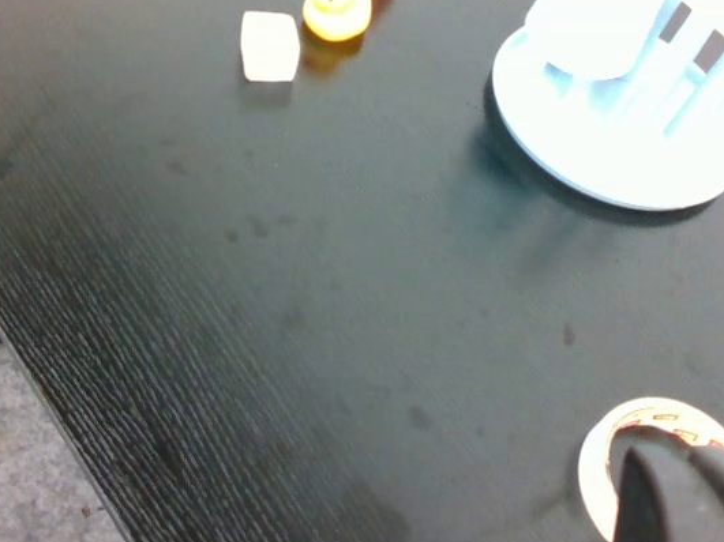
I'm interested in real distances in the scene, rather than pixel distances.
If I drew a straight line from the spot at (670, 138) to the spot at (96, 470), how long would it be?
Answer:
18.1 inches
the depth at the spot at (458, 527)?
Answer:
16.5 inches
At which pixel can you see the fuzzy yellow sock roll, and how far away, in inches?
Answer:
fuzzy yellow sock roll not found
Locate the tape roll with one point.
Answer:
(603, 445)
